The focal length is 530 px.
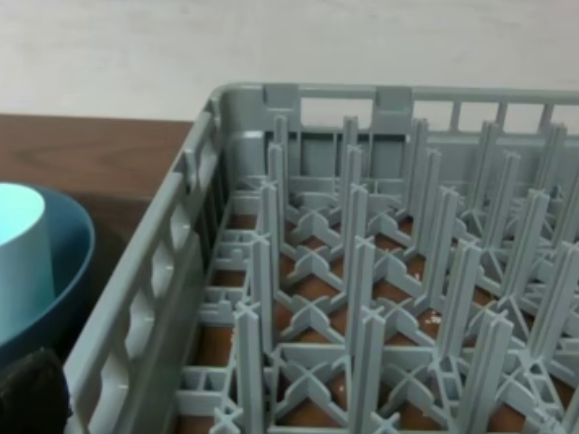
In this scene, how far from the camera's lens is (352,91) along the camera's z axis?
0.42 meters

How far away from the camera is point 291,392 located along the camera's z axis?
0.27m

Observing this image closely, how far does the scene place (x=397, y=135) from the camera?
0.43 meters

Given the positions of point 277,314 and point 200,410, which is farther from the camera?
point 277,314

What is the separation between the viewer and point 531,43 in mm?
521

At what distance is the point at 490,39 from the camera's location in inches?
20.67

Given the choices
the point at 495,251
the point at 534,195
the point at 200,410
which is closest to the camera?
the point at 200,410

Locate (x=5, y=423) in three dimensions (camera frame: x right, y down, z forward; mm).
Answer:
(-43, 31, 82)

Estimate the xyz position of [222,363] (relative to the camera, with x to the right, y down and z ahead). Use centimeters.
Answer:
(-3.8, 8.4, 30.8)

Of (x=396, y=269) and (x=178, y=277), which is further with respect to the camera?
(x=396, y=269)

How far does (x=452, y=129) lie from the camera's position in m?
0.42

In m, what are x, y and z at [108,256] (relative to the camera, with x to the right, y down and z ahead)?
(-0.132, 0.028, 0.393)

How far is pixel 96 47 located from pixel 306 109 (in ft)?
0.85

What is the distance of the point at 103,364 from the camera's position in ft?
0.64

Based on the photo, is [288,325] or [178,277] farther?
[288,325]

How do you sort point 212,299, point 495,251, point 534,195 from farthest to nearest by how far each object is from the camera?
1. point 495,251
2. point 212,299
3. point 534,195

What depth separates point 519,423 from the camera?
26.6 cm

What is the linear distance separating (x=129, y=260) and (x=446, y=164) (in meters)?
0.29

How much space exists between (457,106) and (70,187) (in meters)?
0.35

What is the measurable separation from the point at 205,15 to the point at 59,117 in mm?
221

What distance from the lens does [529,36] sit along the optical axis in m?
0.52

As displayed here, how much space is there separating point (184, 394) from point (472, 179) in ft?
0.94

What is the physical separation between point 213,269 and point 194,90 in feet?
0.96
